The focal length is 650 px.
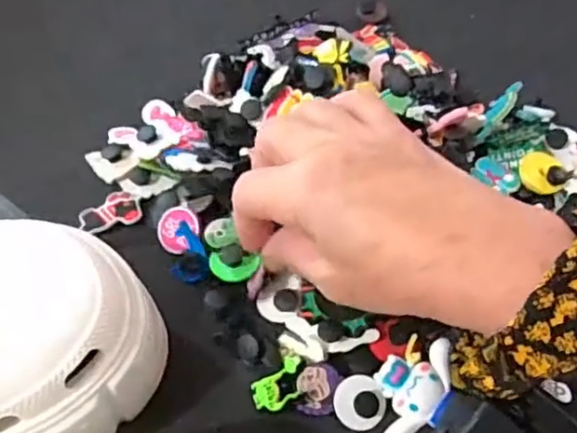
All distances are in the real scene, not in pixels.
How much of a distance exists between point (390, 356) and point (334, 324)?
30mm

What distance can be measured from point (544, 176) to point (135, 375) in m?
0.220

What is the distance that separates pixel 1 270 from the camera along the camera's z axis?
0.251 m

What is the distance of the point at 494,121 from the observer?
34.9 cm

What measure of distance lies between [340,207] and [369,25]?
0.226 m

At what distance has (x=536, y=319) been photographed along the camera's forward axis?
0.208m

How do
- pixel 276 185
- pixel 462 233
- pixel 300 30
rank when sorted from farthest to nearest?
pixel 300 30 > pixel 276 185 > pixel 462 233

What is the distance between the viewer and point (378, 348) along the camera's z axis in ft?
0.982

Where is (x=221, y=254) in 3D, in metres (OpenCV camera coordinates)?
(-0.032, 0.019, 0.315)

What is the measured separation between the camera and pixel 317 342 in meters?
0.295

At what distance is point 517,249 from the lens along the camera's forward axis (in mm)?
223

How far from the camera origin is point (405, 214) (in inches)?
9.15

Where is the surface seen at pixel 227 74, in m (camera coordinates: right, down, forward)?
(-0.034, -0.082, 0.387)

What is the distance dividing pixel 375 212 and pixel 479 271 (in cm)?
4.3

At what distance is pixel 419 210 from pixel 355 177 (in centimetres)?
2.8

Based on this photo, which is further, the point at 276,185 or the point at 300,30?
the point at 300,30

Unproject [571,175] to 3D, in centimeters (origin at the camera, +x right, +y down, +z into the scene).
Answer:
(14.9, -2.1, 33.2)

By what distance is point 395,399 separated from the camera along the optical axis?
0.285 meters

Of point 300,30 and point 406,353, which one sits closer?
point 406,353

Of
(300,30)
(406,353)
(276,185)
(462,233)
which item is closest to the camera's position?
(462,233)

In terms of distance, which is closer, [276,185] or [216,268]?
[276,185]

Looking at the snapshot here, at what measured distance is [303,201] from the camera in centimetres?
24.4

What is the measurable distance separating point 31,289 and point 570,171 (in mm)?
264
